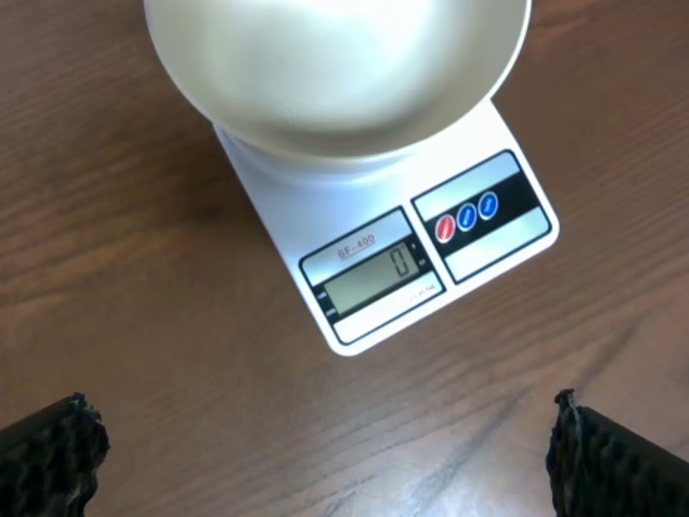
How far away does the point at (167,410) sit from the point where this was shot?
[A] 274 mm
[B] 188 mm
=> [A] 274 mm
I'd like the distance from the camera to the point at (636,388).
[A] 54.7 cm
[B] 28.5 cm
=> [B] 28.5 cm
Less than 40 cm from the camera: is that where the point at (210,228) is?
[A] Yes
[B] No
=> [A] Yes
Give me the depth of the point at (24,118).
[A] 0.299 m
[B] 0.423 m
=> [A] 0.299 m
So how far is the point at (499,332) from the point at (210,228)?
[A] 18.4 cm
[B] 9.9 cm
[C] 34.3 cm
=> [A] 18.4 cm
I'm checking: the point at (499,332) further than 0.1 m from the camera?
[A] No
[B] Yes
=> [B] Yes
